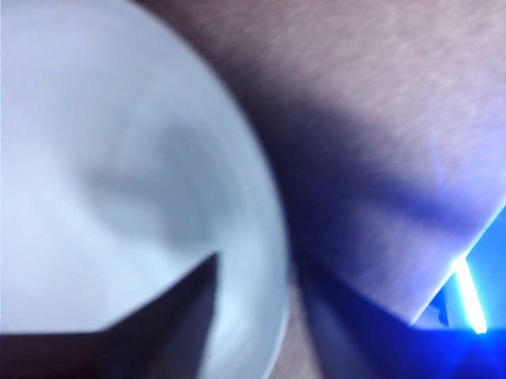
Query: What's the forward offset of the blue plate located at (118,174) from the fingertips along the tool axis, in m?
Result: About 0.024 metres, forward only.
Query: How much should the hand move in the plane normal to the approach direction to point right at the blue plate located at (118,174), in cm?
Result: To center the blue plate located at (118,174) on the tool axis, the gripper moves 5.7 centimetres to the left and 2.7 centimetres up.
